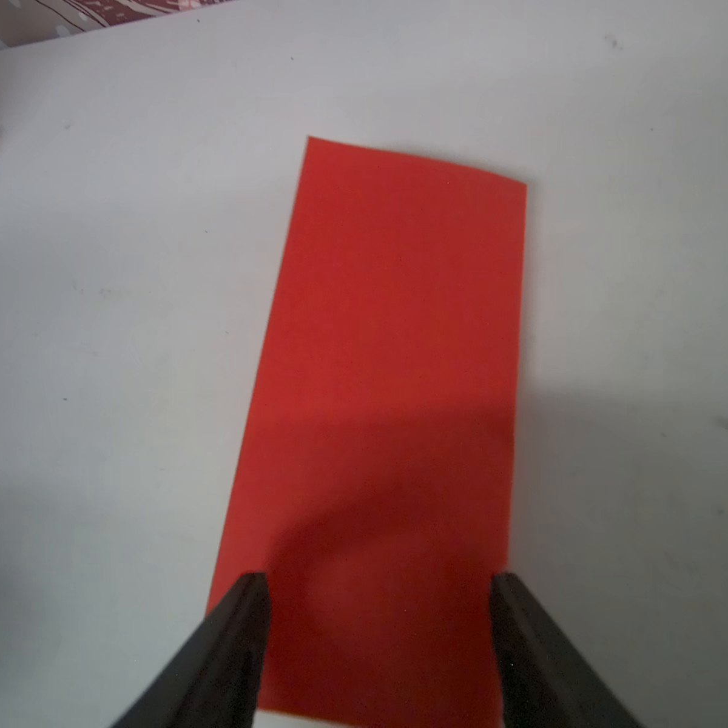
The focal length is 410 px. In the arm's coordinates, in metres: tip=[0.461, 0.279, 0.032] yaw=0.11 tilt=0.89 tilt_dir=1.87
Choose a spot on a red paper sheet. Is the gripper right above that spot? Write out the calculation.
Red paper sheet: at (369, 498)
Spot straight below the gripper: (380, 591)
Error right in the picture ≈ -0.003 m
Error up in the picture ≈ 0.019 m
Picture right, in the arm's axes = (cos(yaw), sin(yaw)) = (cos(0.11), sin(0.11)) = (0.994, 0.110)
Picture up, in the arm's axes = (-sin(yaw), cos(yaw)) = (-0.110, 0.994)
Move = error right × picture right + error up × picture up = -0.003 × (0.994, 0.110) + 0.019 × (-0.110, 0.994) = (-0.005, 0.019) m
Goal = tip + move = (0.461, 0.279) + (-0.005, 0.019) = (0.456, 0.298) m
Length of the move = √((-0.005)² + 0.019²) = 0.01965 m
Lined up (within 0.02 m)? 0.01965 < 0.02, so yes
